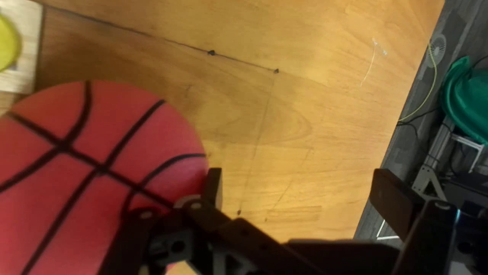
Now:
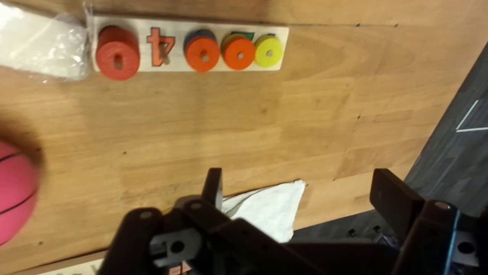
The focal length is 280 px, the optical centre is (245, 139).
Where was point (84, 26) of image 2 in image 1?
out of view
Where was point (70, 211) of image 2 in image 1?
out of view
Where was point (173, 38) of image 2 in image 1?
out of view
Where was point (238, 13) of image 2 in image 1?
out of view
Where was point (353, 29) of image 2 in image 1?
[204, 59]
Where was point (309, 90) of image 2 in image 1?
hidden
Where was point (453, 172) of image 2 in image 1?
out of view
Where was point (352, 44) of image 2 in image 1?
[207, 83]
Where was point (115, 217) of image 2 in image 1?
out of view
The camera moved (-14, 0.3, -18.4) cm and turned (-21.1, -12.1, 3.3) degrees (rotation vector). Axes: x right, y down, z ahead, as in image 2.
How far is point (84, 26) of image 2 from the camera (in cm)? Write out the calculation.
Same point in image 1: out of view, so can't triangulate
Depth ~ 26.2 cm
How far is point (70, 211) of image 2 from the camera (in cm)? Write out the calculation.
Same point in image 1: out of view, so can't triangulate
Depth ~ 38.7 cm
